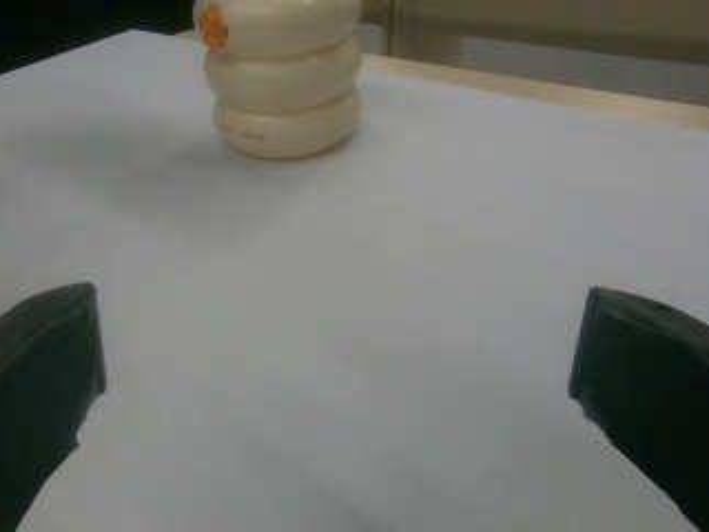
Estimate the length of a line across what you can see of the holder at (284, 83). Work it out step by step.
True span ~ 9.3 cm
Opposite edges: (209, 79), (355, 79)
Apparent span = 355 - 209 = 146 px
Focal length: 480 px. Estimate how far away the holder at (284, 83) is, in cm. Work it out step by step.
Distance from the camera = focal length * true span / apparent span = 480 * 9.3 / 146 = 30.6 cm
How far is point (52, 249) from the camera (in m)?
0.27
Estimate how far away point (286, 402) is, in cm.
18.3
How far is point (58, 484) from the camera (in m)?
0.17
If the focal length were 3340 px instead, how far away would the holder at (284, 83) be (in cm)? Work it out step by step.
Distance from the camera = focal length * true span / apparent span = 3340 * 9.3 / 146 = 212.8 cm
